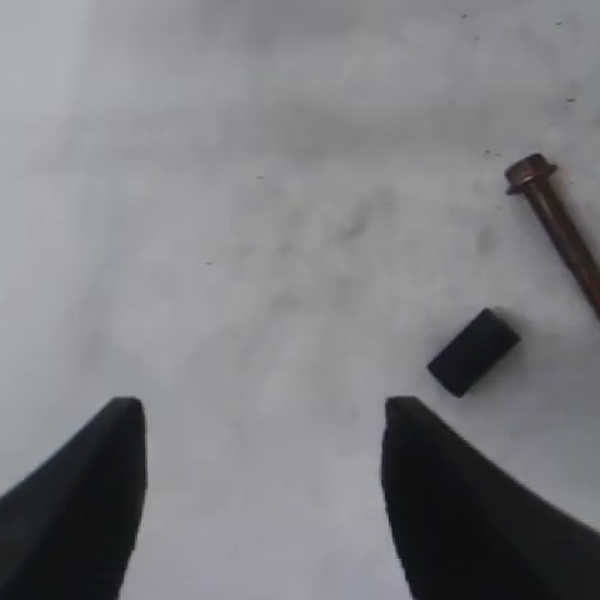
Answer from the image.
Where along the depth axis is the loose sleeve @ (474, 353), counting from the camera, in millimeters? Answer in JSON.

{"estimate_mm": 238}

